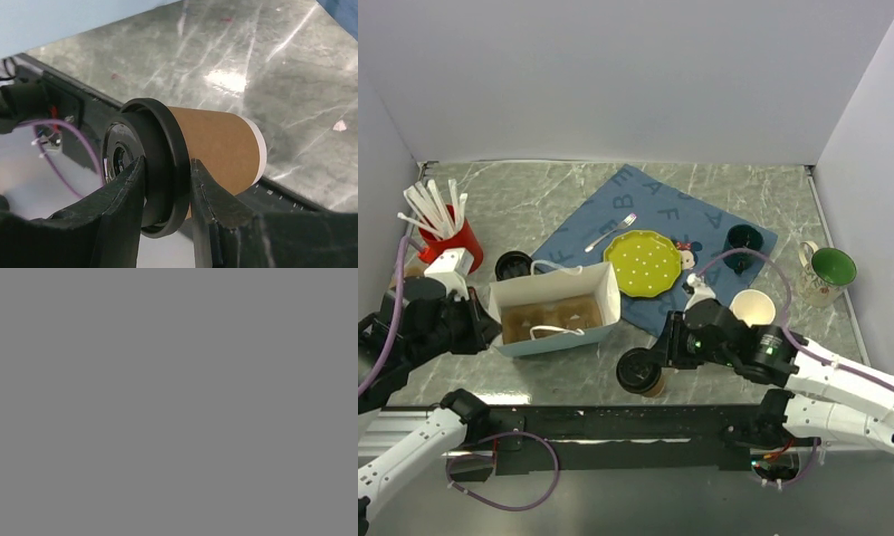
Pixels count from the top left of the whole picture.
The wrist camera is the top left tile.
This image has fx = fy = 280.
- How far back from the lens is the takeout coffee at x=217, y=150? (in metres)
- ~0.166 m
- The point at x=330, y=171 — depth? (in metres)
- ~0.233 m
- How far from the takeout coffee at x=217, y=150 is the point at x=259, y=72? (in metres)
- ~0.117 m
- How far from the camera would you say the point at x=95, y=222 is? (in metres)
- ~0.065 m
- Is the point at x=38, y=126 nearer to the point the photo was taken from than the point at x=284, y=17? Yes or no?
- no
- Tell me the distance from the viewpoint to the point at x=259, y=72. (in metres)
- ~0.249 m
